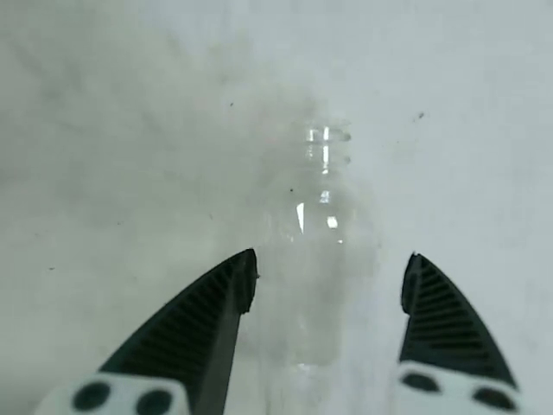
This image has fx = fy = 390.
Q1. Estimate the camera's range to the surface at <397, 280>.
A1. About 158 millimetres from the camera.

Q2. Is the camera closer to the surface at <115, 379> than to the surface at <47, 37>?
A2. yes

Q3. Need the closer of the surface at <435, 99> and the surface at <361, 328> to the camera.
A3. The surface at <435, 99> is the nearer one.

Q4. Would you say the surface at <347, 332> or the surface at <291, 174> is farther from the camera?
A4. The surface at <347, 332> is the more distant one.

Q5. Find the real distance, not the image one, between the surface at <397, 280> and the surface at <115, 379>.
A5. About 114 millimetres.

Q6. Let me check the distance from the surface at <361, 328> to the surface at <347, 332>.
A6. Close to 6 millimetres.

